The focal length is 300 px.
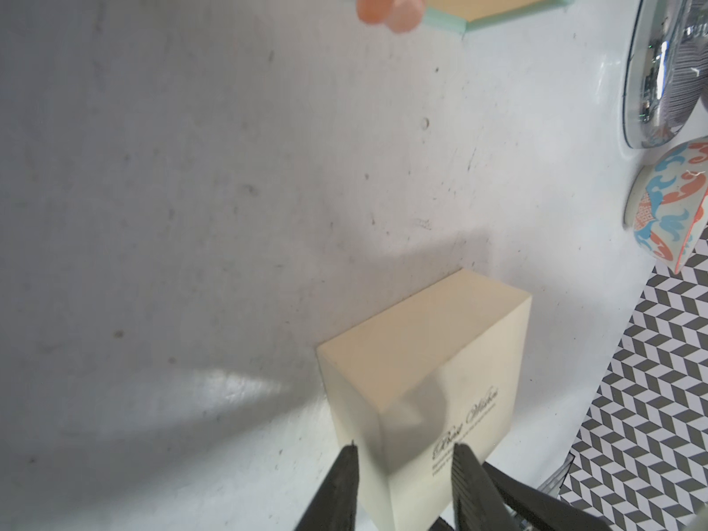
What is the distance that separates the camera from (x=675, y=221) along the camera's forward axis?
0.756ft

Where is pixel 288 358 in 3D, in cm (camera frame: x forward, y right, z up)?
(9.9, -2.1, -2.9)

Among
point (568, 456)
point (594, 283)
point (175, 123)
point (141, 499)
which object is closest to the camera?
point (175, 123)

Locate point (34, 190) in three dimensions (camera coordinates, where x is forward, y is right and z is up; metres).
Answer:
(0.056, -0.055, 0.012)

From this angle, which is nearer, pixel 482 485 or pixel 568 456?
pixel 482 485

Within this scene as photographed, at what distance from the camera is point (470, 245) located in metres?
0.138

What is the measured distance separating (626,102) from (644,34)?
0.038 m

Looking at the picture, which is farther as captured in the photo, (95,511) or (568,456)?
(568,456)

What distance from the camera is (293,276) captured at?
0.298 feet

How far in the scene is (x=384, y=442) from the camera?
83mm

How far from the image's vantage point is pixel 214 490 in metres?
0.098

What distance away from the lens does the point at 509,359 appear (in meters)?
0.118

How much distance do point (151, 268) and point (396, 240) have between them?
0.073 meters

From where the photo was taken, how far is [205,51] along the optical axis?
0.064 m

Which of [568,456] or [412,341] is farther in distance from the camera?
[568,456]

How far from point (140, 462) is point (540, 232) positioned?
0.707 ft

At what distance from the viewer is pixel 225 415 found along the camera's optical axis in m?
0.093

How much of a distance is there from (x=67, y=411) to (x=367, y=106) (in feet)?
0.329

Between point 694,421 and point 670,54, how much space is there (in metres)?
0.604

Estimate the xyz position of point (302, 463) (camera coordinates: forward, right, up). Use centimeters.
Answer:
(11.9, -2.0, -7.5)

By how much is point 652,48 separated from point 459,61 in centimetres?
17.6

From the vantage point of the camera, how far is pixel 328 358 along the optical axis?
0.318ft

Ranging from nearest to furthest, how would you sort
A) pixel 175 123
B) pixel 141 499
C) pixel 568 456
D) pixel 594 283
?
pixel 175 123 → pixel 141 499 → pixel 594 283 → pixel 568 456
